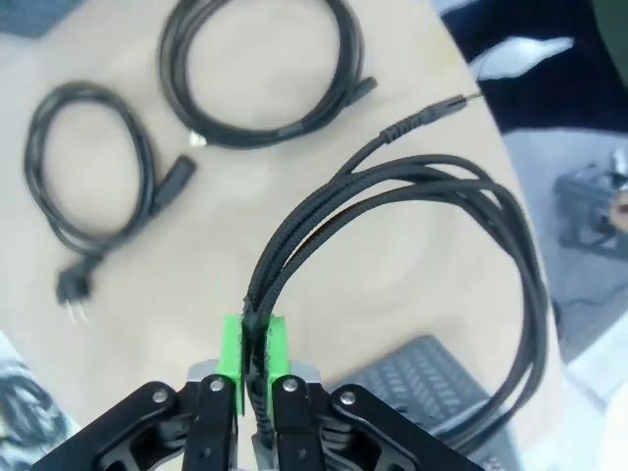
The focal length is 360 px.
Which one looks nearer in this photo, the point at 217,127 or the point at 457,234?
the point at 217,127

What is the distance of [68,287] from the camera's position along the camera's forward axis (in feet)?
0.904

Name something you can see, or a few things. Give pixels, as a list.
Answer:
- black braided cable [294, 236]

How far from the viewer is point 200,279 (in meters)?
0.315

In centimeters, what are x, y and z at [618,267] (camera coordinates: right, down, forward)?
(157.5, 11.8, 136.0)

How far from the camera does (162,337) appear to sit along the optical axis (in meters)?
0.326

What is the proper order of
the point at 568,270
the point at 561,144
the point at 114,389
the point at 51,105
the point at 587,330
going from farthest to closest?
the point at 587,330
the point at 568,270
the point at 561,144
the point at 114,389
the point at 51,105

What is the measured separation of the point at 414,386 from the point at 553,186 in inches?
52.52

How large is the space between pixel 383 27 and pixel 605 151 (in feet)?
5.198

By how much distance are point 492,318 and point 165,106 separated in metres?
0.393

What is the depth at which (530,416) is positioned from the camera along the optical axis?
416 mm

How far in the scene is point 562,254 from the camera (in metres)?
1.301

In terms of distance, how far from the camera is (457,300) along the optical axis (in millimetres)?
349

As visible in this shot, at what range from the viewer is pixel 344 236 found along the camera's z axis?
0.319 m

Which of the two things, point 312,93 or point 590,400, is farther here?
point 590,400

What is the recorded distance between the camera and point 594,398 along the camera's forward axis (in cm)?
117.1

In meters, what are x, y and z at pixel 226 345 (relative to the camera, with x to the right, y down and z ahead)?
(-0.030, 0.035, 0.118)

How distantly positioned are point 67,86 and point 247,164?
0.627 feet
